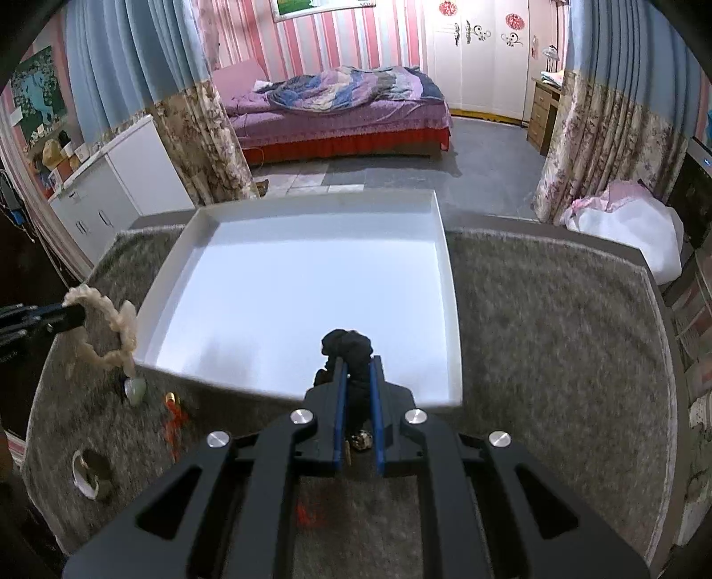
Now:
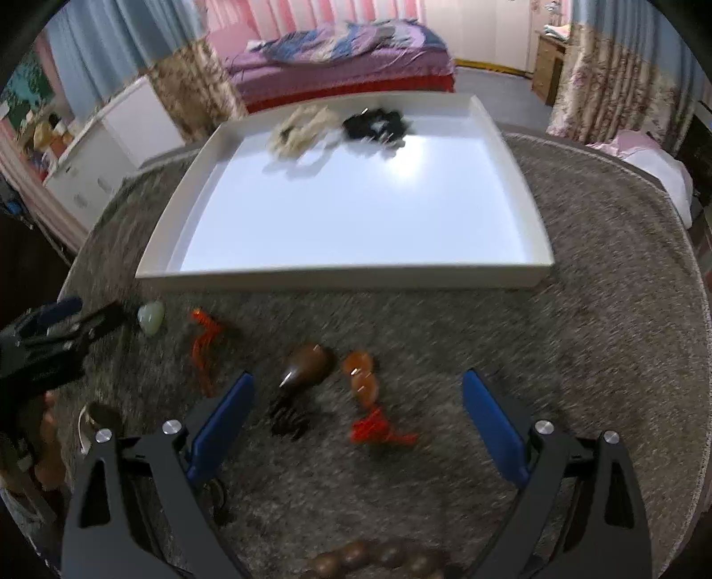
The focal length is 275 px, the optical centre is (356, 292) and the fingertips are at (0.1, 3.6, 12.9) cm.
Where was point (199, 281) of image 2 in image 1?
[171, 376]
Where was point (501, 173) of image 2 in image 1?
[445, 294]
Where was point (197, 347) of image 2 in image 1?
[170, 427]
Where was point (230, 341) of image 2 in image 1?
[195, 427]
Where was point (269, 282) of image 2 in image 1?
[224, 391]
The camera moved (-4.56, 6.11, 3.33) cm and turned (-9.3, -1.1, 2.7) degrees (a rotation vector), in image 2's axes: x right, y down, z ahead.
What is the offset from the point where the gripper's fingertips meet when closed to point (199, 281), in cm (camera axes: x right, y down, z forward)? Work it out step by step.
Match in image 1: (171, 376)
Lens distortion: too large to triangulate
Depth ≈ 18.9 cm
Right of the camera ≈ -12.2 cm
Down from the camera ≈ -0.8 cm
Offset = (right, down, depth) - fingertips = (-12.2, -0.8, 18.9) - (0.1, 3.6, 12.9) = (-12.3, -4.4, 6.0) cm
Would the fingertips close on that exact spot? no
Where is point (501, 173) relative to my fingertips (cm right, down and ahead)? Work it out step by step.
Match in image 1: (445, 294)
Lens distortion: too large to triangulate
Depth ≈ 20.8 cm
Right of the camera ≈ 13.2 cm
Down from the camera ≈ -10.8 cm
Offset = (right, down, depth) - fingertips = (13.2, -10.8, 20.8) - (0.1, 3.6, 12.9) = (13.1, -14.4, 7.9) cm
Would the fingertips close on that exact spot? no
